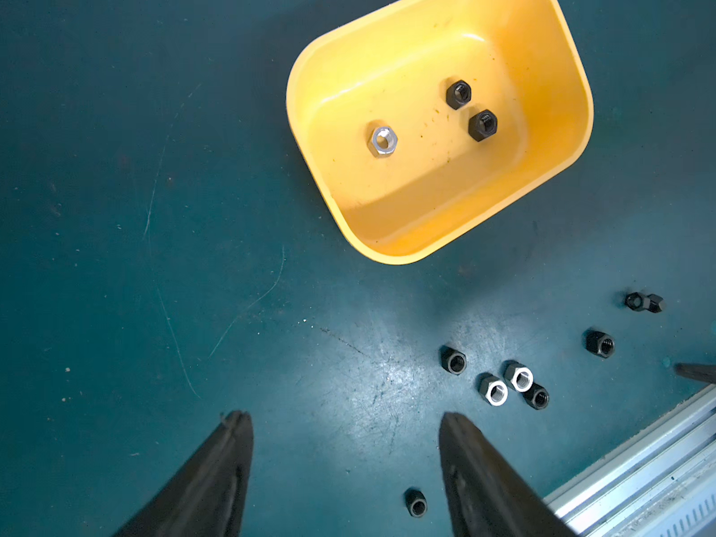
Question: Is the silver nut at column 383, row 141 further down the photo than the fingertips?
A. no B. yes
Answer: A. no

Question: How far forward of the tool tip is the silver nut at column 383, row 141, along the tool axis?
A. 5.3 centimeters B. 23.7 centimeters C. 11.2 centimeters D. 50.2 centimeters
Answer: B. 23.7 centimeters

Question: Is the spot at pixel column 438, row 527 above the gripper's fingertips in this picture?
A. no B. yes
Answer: A. no

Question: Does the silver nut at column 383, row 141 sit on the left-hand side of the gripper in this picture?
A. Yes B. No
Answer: B. No

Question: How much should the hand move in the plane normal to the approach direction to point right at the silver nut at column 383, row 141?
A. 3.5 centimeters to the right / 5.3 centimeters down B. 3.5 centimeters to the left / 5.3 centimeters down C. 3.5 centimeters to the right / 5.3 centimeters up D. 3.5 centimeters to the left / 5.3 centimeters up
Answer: C. 3.5 centimeters to the right / 5.3 centimeters up

